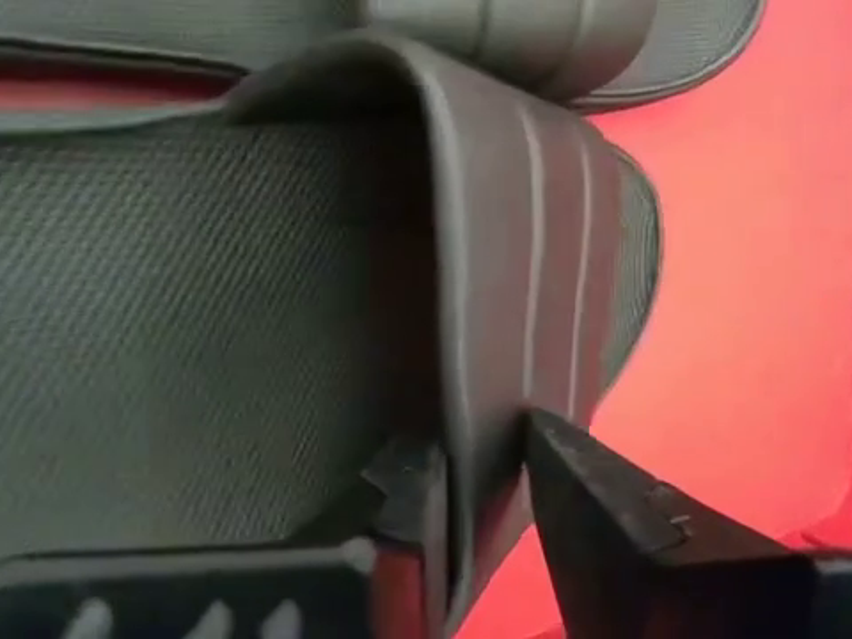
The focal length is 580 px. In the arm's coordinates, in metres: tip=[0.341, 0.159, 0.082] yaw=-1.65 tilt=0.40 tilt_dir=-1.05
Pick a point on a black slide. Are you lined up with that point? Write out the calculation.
Black slide: pixel (600, 54)
Where the gripper would land: (491, 426)
Gap right in the image ≈ 0.044 m
Gap up in the image ≈ 0.082 m
Image right, in the arm's axes = (cos(yaw), sin(yaw)) = (cos(-1.65), sin(-1.65)) = (-0.079, -0.997)
Image up, in the arm's axes = (-sin(yaw), cos(yaw)) = (0.997, -0.079)
Move = gap right × image right + gap up × image up = 0.044 × (-0.079, -0.997) + 0.082 × (0.997, -0.079) = (0.078, -0.050) m
Goal = tip + move = (0.341, 0.159) + (0.078, -0.050) = (0.419, 0.109) m
Distance to move = √(0.078² + (-0.050)²) = 0.093 m
Lined up (within 0.02 m)? 0.093 ≥ 0.02, so no
